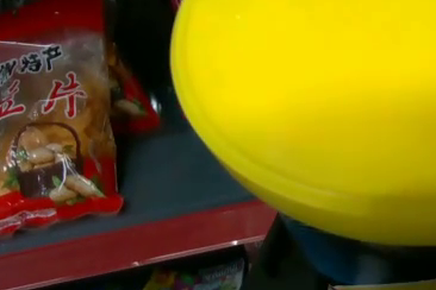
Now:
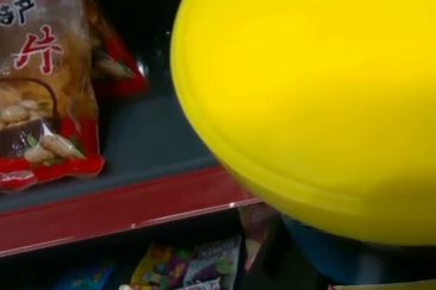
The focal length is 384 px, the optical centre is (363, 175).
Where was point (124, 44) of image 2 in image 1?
[140, 84]
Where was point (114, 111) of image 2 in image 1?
[130, 148]
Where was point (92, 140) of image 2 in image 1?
[111, 179]
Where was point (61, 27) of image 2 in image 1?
[83, 72]
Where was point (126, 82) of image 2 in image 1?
[141, 120]
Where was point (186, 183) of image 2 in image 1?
[201, 222]
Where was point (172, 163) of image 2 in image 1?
[187, 202]
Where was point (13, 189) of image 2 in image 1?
[37, 226]
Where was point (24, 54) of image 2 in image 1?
[51, 99]
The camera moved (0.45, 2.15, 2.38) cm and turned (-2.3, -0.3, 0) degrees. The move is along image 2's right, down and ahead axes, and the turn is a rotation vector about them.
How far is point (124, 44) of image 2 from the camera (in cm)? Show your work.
In image 1: (140, 84)
Lens distortion: small
Corrected for the turn = (140, 84) rotated by (2.3, 0.3, 0) degrees = (140, 68)
Disparity in y = 68 - 44 = 24 px
Pixels from centre = 68 - 175 = -107 px
Depth = (focal length * move down - pixels from centre * move ahead) / disparity = (384 * 2.15 - (-107) * 2.38) / 24 = (825.6 - (-254.66)) / 24 = 1080.26 / 24 = 45.0 cm
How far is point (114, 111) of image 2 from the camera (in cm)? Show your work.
In image 1: (130, 148)
Lens distortion: small
Corrected for the turn = (130, 148) rotated by (2.3, 0.3, 0) degrees = (132, 133)
Disparity in y = 133 - 111 = 22 px
Pixels from centre = 133 - 175 = -42 px
Depth = (focal length * move down - pixels from centre * move ahead) / disparity = (384 * 2.15 - (-42) * 2.38) / 22 = (825.6 - (-99.96)) / 22 = 925.56 / 22 = 42.1 cm
